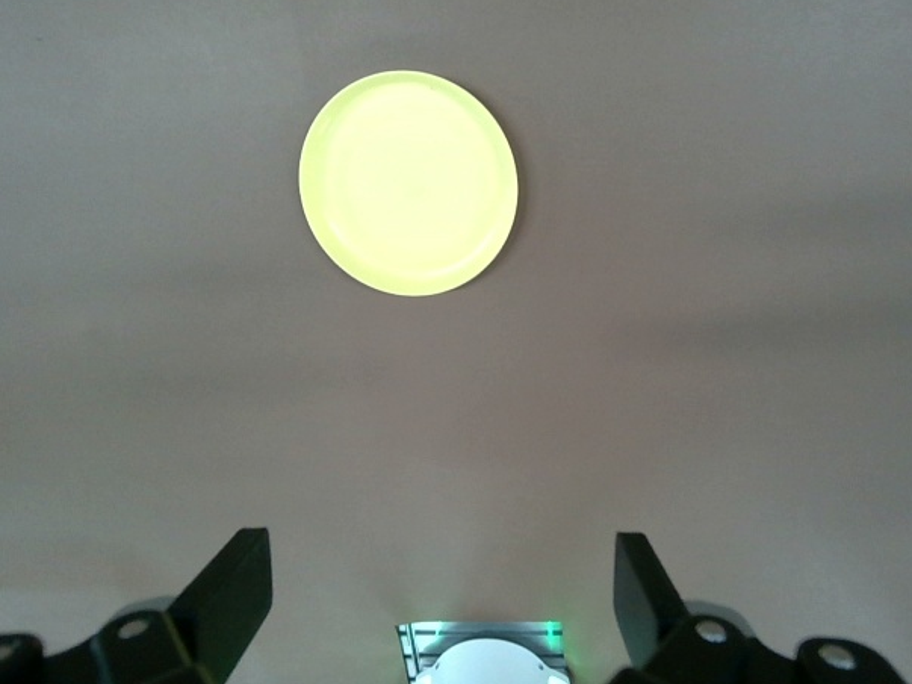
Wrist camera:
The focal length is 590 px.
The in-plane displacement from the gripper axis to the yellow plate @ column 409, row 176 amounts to 5 cm to the left and 15 cm up.
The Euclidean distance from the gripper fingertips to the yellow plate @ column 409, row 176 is 39 cm.
